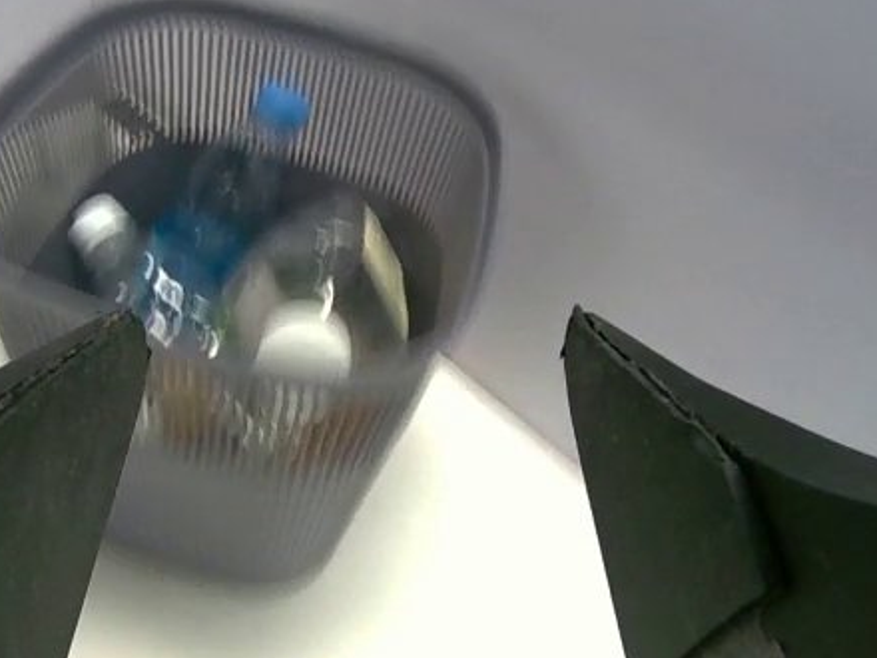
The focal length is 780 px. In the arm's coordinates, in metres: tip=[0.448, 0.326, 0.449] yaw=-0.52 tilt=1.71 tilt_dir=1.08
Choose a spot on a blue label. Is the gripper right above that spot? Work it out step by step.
Blue label: pixel (198, 262)
Going straight down, the gripper lands: below the picture
Error right in the picture ~ -0.069 m
Error up in the picture ~ 0.264 m
Picture right, in the arm's axes = (cos(yaw), sin(yaw)) = (cos(-0.52), sin(-0.52)) = (0.868, -0.497)
Picture up, in the arm's axes = (-sin(yaw), cos(yaw)) = (0.497, 0.868)
Move = error right * picture right + error up * picture up = -0.069 * (0.868, -0.497) + 0.264 * (0.497, 0.868) = (0.071, 0.263) m
New position = tip + move = (0.448, 0.326) + (0.071, 0.263) = (0.519, 0.589) m
Distance to move = sqrt(0.071**2 + 0.263**2) = 0.272 m
Lined up (within 0.02 m)? 0.272 >= 0.02, so no
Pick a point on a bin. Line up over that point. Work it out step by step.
Bin: pixel (208, 511)
Going straight down, the gripper lands: below the picture
Error right in the picture ~ -0.034 m
Error up in the picture ~ 0.104 m
Picture right, in the arm's axes = (cos(yaw), sin(yaw)) = (cos(-0.52), sin(-0.52)) = (0.868, -0.497)
Picture up, in the arm's axes = (-sin(yaw), cos(yaw)) = (0.497, 0.868)
Move = error right * picture right + error up * picture up = -0.034 * (0.868, -0.497) + 0.104 * (0.497, 0.868) = (0.022, 0.107) m
New position = tip + move = (0.448, 0.326) + (0.022, 0.107) = (0.470, 0.433) m
Distance to move = sqrt(0.022**2 + 0.107**2) = 0.109 m
Already lined up (within 0.02 m)? 0.109 >= 0.02, so no
